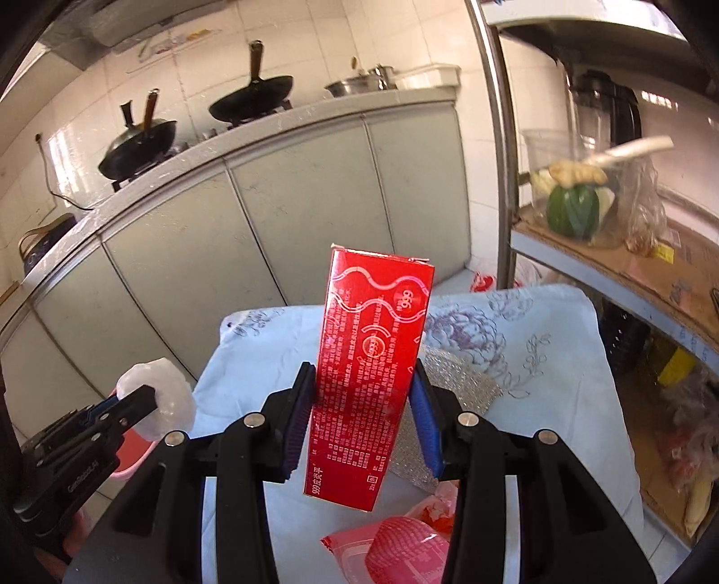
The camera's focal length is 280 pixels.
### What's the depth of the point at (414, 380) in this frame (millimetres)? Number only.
107

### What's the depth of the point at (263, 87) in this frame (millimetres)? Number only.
621

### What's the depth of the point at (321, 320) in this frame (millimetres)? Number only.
373

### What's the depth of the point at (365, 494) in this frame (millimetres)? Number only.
115

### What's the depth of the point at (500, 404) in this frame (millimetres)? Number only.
226

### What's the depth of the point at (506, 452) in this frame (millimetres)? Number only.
63

